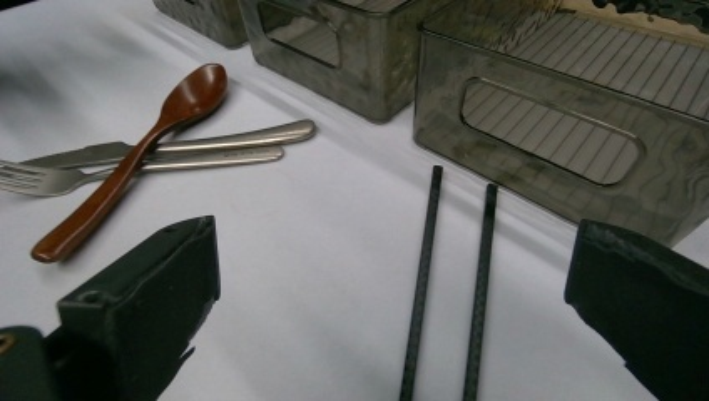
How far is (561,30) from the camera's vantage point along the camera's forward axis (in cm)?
32.6

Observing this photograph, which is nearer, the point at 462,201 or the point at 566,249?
the point at 566,249

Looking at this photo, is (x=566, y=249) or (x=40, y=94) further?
(x=40, y=94)

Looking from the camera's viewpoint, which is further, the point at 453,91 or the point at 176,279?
the point at 453,91

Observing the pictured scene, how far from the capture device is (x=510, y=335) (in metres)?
0.157

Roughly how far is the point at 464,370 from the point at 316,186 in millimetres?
127

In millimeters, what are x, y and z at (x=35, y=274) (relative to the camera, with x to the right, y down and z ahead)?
(-170, 40, 193)

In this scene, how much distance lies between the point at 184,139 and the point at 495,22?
0.241 metres

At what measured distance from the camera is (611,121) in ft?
0.485

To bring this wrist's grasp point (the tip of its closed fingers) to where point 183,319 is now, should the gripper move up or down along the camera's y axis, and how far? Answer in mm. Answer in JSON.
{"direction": "down", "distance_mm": 17}

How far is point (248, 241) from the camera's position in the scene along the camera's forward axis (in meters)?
0.198

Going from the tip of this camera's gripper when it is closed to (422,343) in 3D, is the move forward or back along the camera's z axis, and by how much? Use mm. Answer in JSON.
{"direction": "forward", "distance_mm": 45}

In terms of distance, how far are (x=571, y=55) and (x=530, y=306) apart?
0.237 meters

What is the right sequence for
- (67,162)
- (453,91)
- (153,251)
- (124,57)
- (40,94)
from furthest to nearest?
1. (124,57)
2. (40,94)
3. (67,162)
4. (453,91)
5. (153,251)

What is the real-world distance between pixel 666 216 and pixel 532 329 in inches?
3.02

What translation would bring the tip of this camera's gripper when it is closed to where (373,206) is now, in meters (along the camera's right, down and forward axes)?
(0.002, -0.003, 0.096)

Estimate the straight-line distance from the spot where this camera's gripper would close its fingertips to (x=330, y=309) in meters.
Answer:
0.076

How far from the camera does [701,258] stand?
6.88 inches

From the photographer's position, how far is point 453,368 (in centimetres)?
15.0

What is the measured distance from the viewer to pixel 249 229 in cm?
20.3

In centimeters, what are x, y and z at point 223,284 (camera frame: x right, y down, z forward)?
(-6.6, 4.3, 18.3)

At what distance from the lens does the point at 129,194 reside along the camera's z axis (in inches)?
8.95

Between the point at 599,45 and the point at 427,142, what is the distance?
0.204 m

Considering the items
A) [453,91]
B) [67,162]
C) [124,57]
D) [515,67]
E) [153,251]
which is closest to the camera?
[153,251]

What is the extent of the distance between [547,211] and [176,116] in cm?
24.8

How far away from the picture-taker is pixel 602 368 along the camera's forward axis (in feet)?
0.477

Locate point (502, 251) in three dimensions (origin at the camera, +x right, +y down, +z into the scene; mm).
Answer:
(75, 26, 183)
